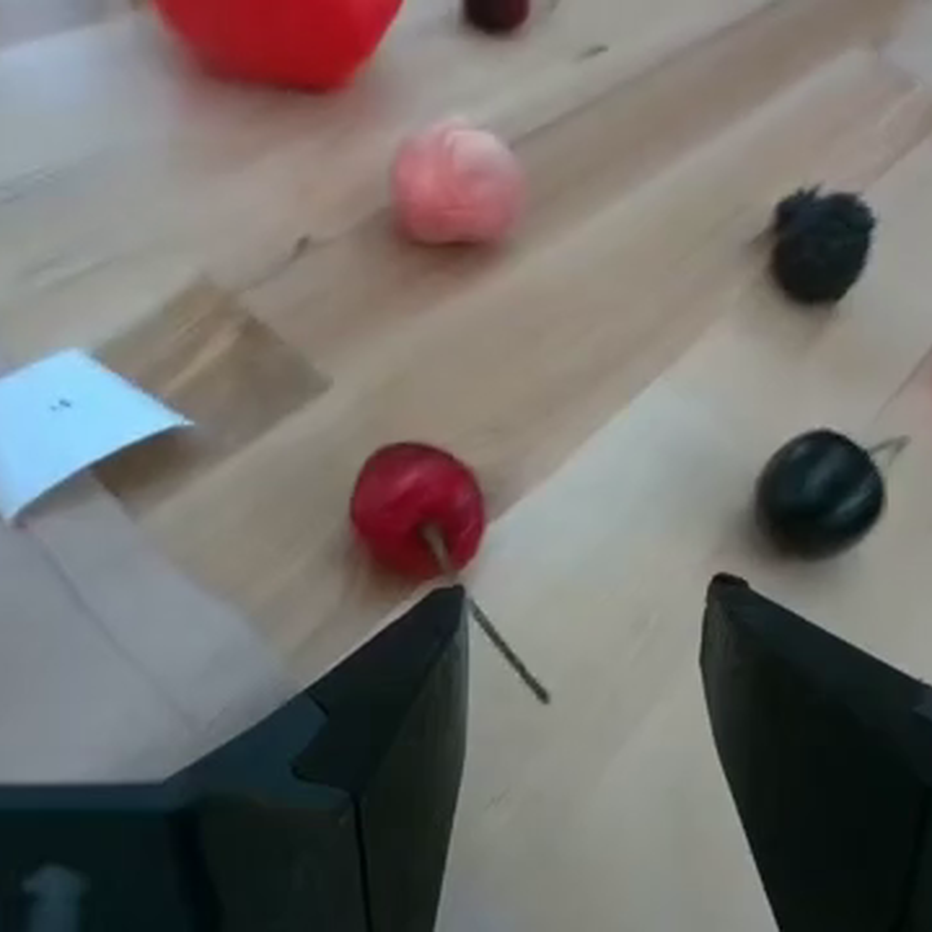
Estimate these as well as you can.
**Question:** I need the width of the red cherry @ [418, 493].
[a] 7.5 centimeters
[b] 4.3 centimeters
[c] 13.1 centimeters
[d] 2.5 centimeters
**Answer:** d

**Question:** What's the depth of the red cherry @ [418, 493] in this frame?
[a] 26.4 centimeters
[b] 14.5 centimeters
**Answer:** b

